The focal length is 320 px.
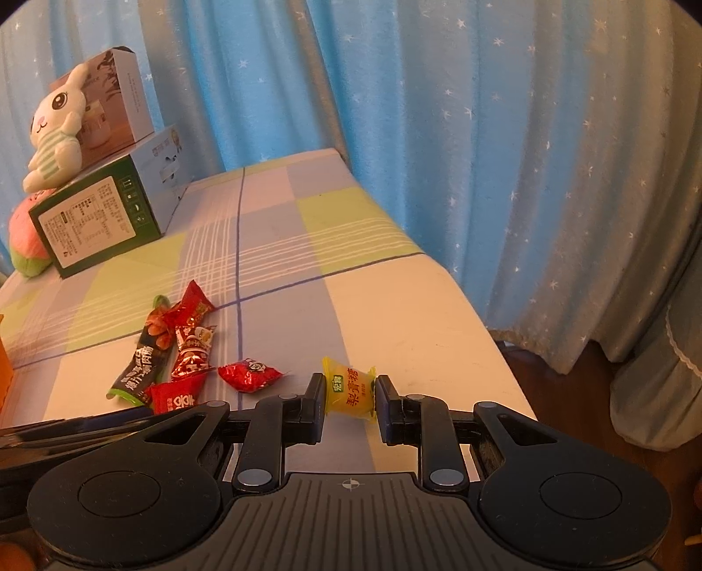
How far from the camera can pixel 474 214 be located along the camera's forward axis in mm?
705

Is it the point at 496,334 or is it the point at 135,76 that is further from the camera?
the point at 496,334

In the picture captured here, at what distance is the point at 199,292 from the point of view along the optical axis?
10.07 inches

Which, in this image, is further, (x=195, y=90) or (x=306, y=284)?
(x=195, y=90)

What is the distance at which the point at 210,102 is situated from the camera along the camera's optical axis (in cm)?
52.6

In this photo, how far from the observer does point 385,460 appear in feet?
0.537

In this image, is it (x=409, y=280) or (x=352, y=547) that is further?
(x=409, y=280)

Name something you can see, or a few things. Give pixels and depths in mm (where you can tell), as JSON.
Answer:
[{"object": "pink plush", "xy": [26, 241]}, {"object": "plush rabbit", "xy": [57, 127]}, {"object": "flat red packet", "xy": [178, 395], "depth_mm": 182}, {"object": "red foil candy", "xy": [250, 376], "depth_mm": 193}, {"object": "yellow candy", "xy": [351, 391], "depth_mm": 137}, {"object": "green box", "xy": [97, 219], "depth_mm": 338}]

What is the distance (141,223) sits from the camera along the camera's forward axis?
36.6cm

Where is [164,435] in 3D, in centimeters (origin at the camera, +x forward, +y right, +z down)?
(7.0, -4.8, 3.4)

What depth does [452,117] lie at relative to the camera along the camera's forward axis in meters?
0.531

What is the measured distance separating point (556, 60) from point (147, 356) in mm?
813

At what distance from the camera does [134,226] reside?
0.365 metres

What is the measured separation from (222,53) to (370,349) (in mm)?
654

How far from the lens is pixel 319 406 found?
0.103 meters

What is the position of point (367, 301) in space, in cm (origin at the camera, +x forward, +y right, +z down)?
(25.3, 1.4, -0.2)

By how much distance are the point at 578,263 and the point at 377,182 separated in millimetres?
595

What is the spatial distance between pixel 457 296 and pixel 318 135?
1.617 feet
